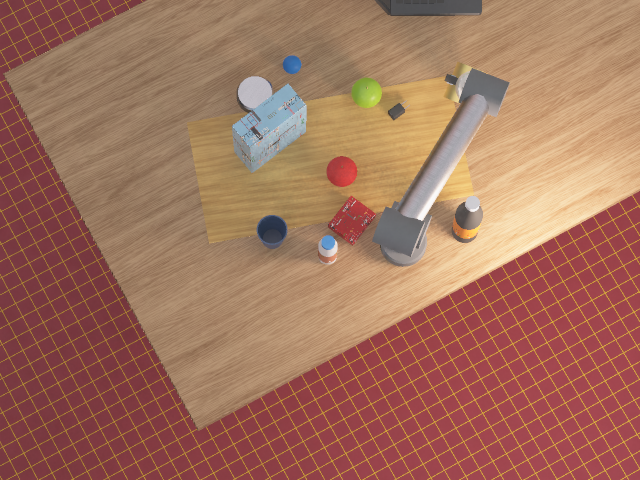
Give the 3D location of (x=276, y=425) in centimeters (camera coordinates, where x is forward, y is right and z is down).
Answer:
(539.7, -11.0, 46.9)

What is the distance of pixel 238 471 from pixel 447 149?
4.191ft

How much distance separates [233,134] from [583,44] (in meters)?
0.854

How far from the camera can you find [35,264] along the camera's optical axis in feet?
18.033

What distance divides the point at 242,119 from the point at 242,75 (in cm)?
26.0

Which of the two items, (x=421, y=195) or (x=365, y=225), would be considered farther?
(x=365, y=225)

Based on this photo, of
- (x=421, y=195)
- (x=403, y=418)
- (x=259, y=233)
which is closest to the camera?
(x=421, y=195)

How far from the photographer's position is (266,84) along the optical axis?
4842mm

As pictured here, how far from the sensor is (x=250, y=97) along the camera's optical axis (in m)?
4.834

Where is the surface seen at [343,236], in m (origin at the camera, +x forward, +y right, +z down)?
(4.768, 0.053, -0.008)

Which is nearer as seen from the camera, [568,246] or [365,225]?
[365,225]

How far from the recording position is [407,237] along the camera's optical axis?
437.4cm

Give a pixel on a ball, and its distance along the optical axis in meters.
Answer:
(291,64), 4.849 meters

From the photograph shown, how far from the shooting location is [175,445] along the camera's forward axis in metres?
5.382

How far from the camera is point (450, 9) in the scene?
4918 mm

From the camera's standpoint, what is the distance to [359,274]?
4.770 meters

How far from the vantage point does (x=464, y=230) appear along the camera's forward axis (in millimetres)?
4689

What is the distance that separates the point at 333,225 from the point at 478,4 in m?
0.630
